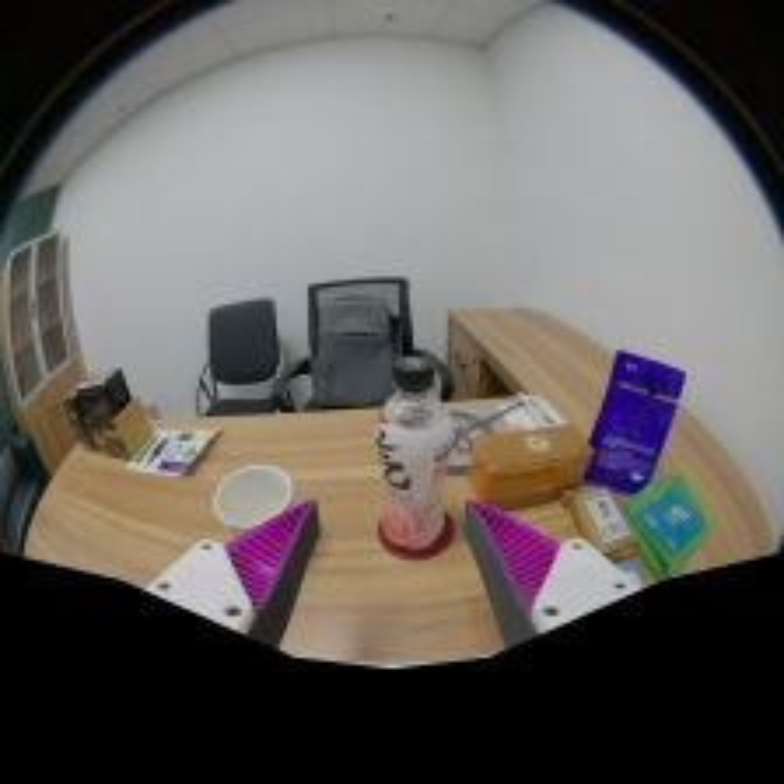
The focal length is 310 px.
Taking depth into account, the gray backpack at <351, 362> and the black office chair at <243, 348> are 60.1 centimetres apart.
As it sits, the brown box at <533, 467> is 7.7 centimetres tall.
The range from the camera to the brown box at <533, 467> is 31.5 centimetres.
